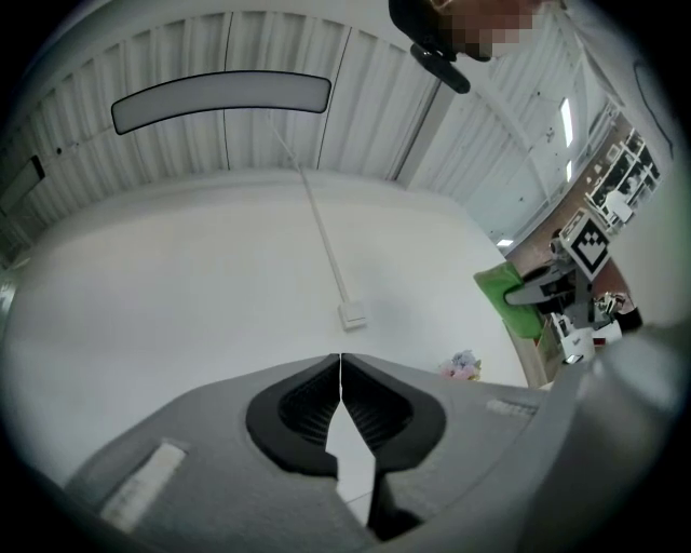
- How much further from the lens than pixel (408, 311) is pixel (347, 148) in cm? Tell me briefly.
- Pixel (347, 148) is farther by 50.4 cm.
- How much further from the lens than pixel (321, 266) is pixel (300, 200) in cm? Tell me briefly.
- Pixel (300, 200) is farther by 23.9 cm.
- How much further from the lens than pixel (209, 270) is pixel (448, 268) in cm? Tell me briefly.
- Pixel (448, 268) is farther by 39.9 cm.
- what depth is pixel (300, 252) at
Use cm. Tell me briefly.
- The camera is 69.6 cm from pixel (300, 252).
